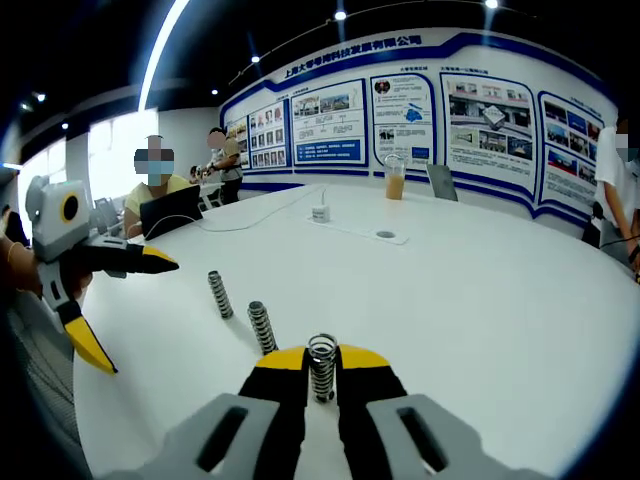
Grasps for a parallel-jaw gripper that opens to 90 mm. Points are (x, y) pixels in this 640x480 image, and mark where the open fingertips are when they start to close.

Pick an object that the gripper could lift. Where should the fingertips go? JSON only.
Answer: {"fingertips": [[211, 312], [229, 282]]}

